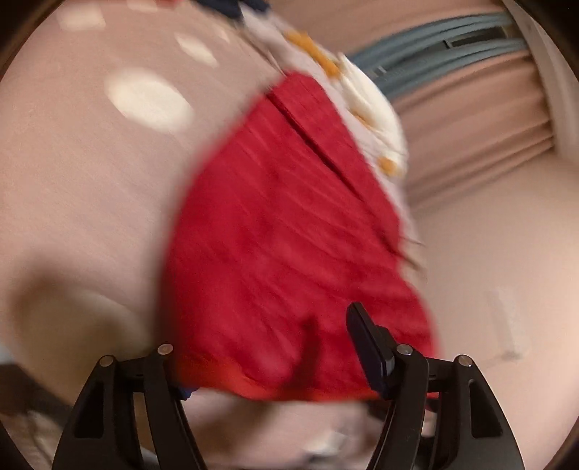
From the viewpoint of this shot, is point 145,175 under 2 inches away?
No.
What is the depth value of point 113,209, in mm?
Along the camera's viewing axis, point 113,209 is 86 millimetres out.
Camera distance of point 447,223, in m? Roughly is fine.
From the lens, point 447,223 is about 1.32 metres away.
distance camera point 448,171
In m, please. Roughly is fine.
The camera sees point 448,171 at a depth of 1.26 metres.
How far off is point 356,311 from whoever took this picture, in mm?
From the lens, point 356,311 is about 103 millimetres away.
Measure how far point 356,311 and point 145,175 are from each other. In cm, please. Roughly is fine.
As the crow flies, point 356,311 to point 145,175 is 14 centimetres.
